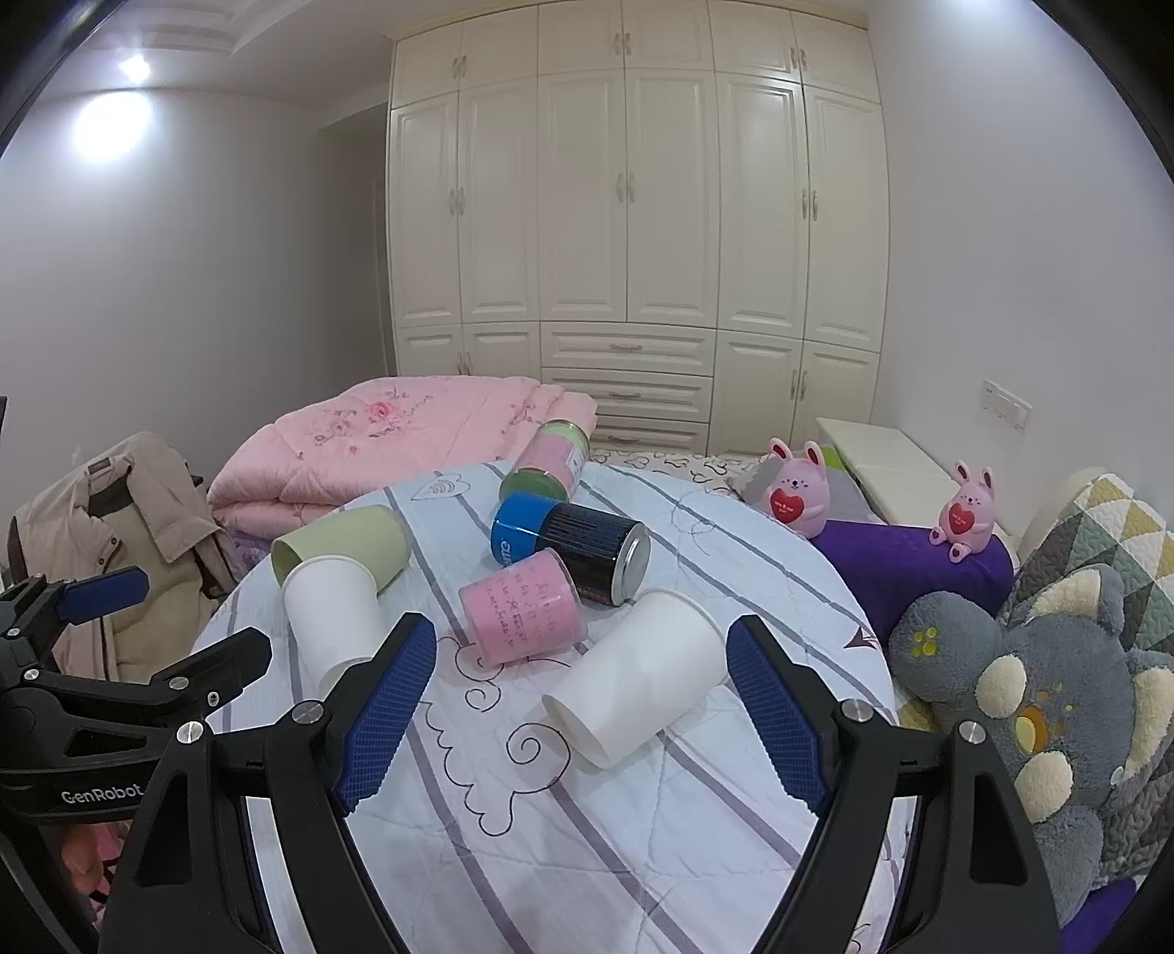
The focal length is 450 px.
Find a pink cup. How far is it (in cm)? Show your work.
Location: (523, 610)
Edges: (472, 634), (574, 589)
Apparent size = sqrt((574 - 472)^2 + (634 - 589)^2) = 111 px
Real size ≈ 6.8 cm
Depth = focal length * real size / apparent size = 450 * 6.8 / 111 = 27.6 cm
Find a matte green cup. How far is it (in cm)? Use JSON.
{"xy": [368, 534], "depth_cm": 32.1}
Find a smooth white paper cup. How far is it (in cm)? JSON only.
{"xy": [654, 667], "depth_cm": 21.7}
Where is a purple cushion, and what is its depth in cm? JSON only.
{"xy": [890, 568], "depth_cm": 59.2}
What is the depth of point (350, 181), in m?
2.41
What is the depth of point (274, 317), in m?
2.13
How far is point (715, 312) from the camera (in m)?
1.76
